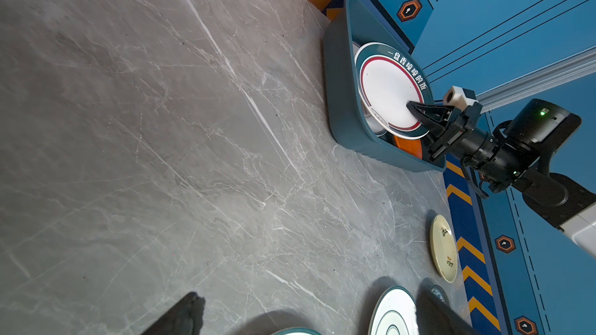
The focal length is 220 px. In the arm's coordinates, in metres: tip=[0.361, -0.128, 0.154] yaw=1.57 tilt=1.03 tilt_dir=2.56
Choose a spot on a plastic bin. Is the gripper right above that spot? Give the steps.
Plastic bin: at (356, 133)
Where the gripper would land: (197, 284)
Error right in the picture ≈ 0.170 m
Error up in the picture ≈ 0.178 m
Picture right, in the arm's axes = (cos(yaw), sin(yaw)) = (cos(1.57), sin(1.57)) = (0.001, 1.000)
Picture up, in the arm's axes = (-sin(yaw), cos(yaw)) = (-1.000, 0.001)
Move = error right × picture right + error up × picture up = 0.170 × (0.001, 1.000) + 0.178 × (-1.000, 0.001) = (-0.178, 0.170) m
Target = tip + move = (0.361, -0.128) + (-0.178, 0.170) = (0.183, 0.042) m
Distance to move = √((-0.178)² + 0.170²) = 0.246 m
Lined up (within 0.02 m)? 0.246 ≥ 0.02, so no
